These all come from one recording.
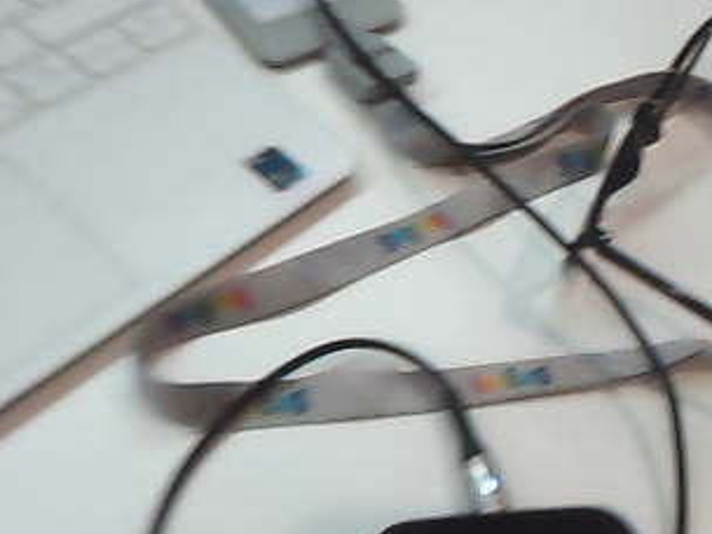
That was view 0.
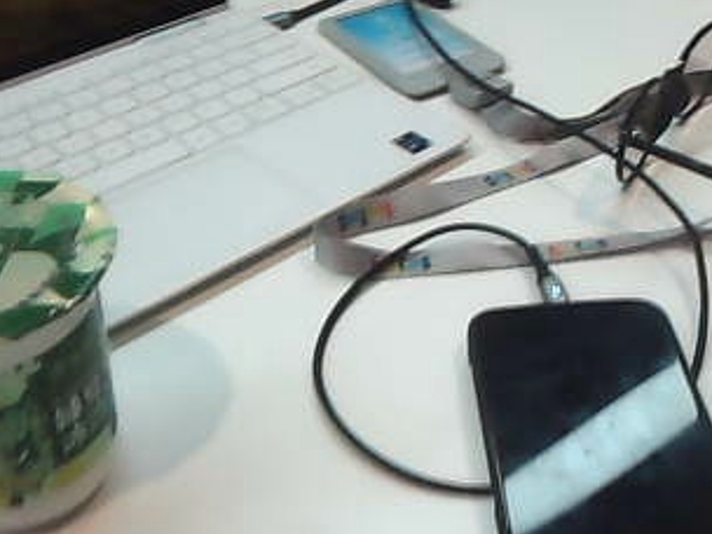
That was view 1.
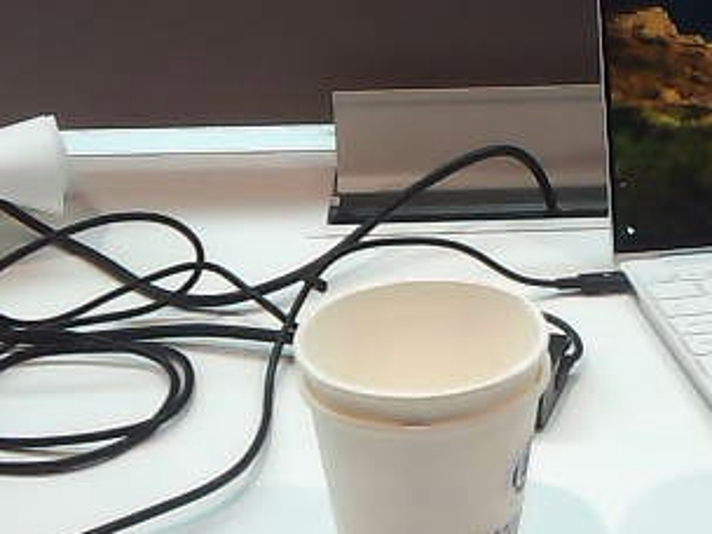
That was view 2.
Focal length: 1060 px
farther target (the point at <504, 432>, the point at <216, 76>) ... point at <216, 76>
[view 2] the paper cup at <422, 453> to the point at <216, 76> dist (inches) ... 19
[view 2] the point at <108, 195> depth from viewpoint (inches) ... 27
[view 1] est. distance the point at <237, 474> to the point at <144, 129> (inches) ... 9
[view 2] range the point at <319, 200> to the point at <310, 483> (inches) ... 12
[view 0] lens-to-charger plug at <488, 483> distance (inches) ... 12
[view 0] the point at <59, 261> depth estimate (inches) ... 13
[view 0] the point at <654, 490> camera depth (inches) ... 13
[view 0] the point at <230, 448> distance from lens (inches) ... 12
